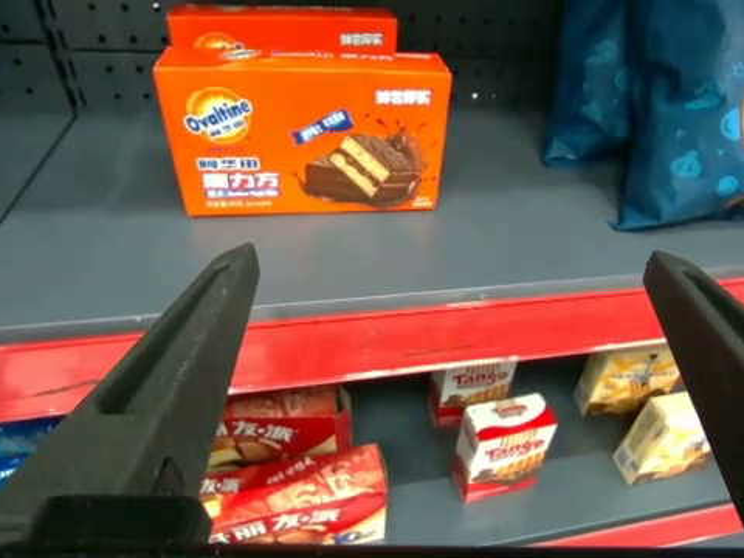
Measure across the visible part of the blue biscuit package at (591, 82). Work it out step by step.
Actual span ≈ 6.3 cm
Edges: (557, 82), (628, 82)
Apparent span = 628 - 557 = 71 px
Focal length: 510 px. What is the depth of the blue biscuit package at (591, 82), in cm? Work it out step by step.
Depth = focal length × actual span / apparent span = 510 × 6.3 / 71 = 45.3 cm
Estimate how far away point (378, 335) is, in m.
0.305
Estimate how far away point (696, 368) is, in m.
0.101
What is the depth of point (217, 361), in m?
0.099
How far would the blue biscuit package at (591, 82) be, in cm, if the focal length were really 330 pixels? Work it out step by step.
Depth = focal length × actual span / apparent span = 330 × 6.3 / 71 = 29.3 cm
